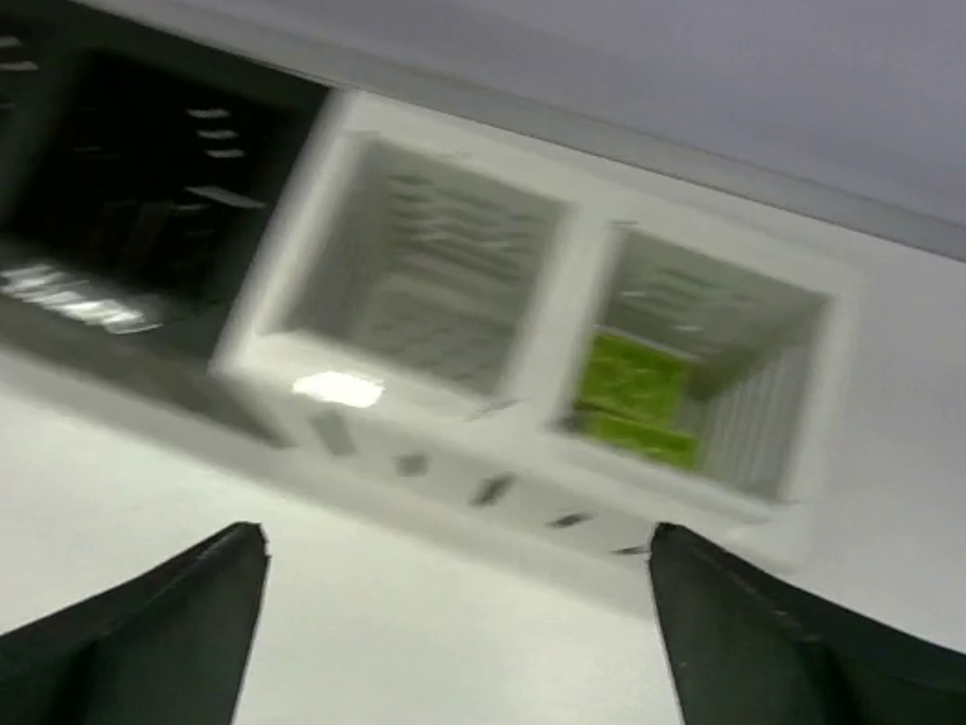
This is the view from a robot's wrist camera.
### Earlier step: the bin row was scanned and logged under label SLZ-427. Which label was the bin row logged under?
The bin row was logged under label SLZ-427.

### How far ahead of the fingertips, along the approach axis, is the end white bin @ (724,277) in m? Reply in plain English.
The along-axis distance from the fingertips to the end white bin @ (724,277) works out to 0.123 metres.

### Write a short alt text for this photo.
Blurry wrist-camera view of black and white open bins on a pale surface.

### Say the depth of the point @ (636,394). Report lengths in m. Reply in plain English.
Along the camera's viewing axis, the point @ (636,394) is 0.324 metres out.

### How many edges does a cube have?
Twelve edges

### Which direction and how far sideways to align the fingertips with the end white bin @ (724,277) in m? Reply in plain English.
Relative to the jaws, the side-to-side position of the end white bin @ (724,277) is 0.092 metres right.

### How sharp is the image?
Blurry and soft

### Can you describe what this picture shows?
A gripper's dark fingers point toward a row of open bins on a pale surface, one black and two white, with something bright green inside one of them.

